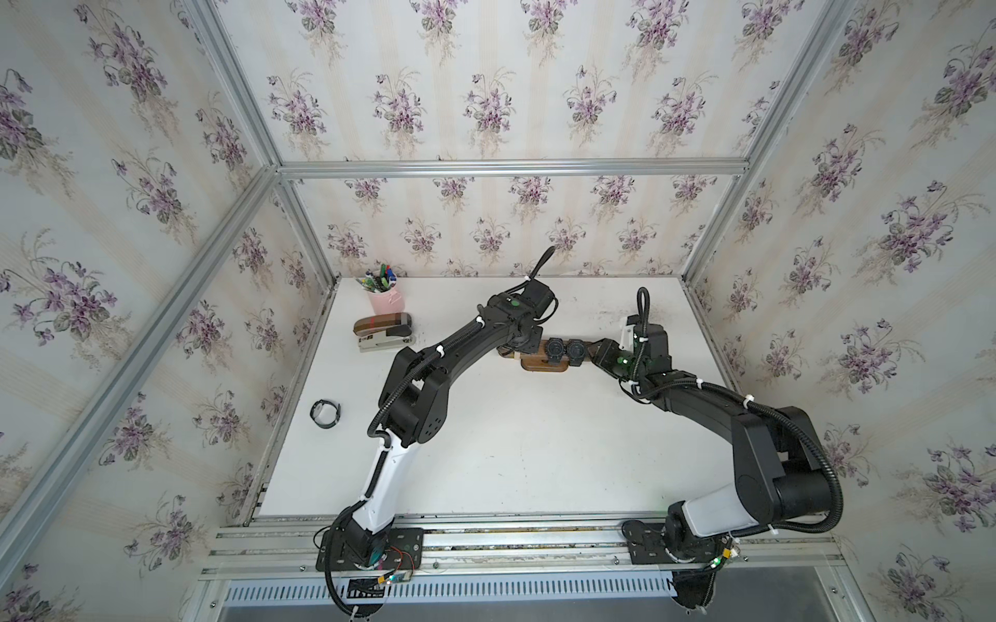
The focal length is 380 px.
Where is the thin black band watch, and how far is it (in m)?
(316, 408), 0.900 m
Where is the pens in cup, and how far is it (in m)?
(382, 282), 1.034 m
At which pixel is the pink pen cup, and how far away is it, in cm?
(389, 301), 104.7 cm
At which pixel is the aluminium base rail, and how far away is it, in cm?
(576, 542), 75.8 cm
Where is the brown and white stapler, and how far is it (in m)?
(386, 331), 1.020 m
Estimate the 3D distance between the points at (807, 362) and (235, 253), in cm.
127.3
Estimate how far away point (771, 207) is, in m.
0.92
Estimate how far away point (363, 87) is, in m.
0.84
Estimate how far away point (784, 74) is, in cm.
82.4
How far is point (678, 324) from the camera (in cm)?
111.2
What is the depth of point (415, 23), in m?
0.76
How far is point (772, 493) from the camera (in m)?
0.44
